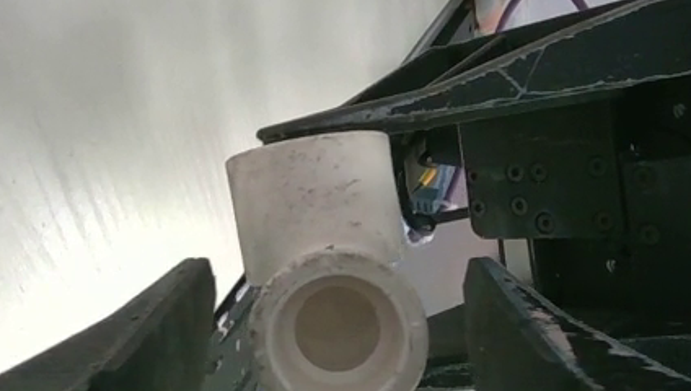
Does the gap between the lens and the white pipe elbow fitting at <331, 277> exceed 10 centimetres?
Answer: yes
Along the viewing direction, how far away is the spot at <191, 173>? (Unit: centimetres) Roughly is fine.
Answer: 26 centimetres
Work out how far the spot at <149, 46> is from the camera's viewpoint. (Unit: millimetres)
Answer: 229 millimetres
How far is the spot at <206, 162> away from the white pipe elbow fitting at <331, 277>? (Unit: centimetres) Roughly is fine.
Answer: 15 centimetres
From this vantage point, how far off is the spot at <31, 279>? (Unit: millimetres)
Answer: 203 millimetres
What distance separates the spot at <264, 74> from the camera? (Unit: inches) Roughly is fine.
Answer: 12 inches
